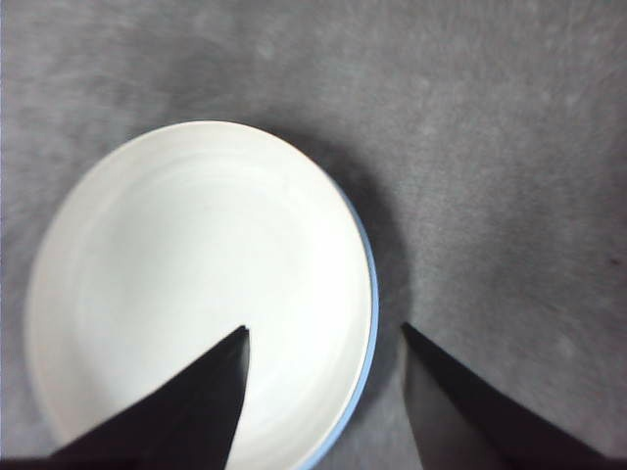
Of the two, the surface at (x=212, y=48) and the white plate at (x=201, y=295), the farther is the surface at (x=212, y=48).
The depth at the surface at (x=245, y=195) is 26 centimetres.
The surface at (x=196, y=323) is at a depth of 26 centimetres.
The 3D distance between the surface at (x=245, y=195) and the surface at (x=196, y=323) comes to 8 centimetres.
The distance from the camera to the surface at (x=578, y=149) is 21 centimetres.
Measured from the camera, the surface at (x=438, y=42) is 25 centimetres away.
From the lens, the surface at (x=233, y=70) is about 30 centimetres away.
The direct distance between the white plate at (x=201, y=295) and the surface at (x=212, y=48) works out to 18 centimetres.
